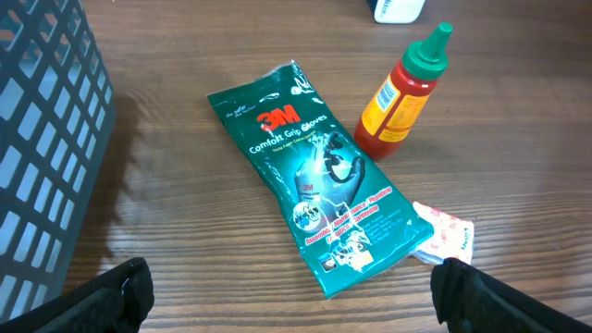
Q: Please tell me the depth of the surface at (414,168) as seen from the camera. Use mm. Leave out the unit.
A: 398
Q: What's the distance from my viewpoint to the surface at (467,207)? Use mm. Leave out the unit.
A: 380
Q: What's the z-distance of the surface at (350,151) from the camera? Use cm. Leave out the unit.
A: 36.3
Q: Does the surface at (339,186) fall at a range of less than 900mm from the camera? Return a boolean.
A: true
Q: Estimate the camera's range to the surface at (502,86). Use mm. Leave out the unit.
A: 503
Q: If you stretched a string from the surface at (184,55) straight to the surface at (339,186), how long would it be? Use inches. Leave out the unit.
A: 12.1
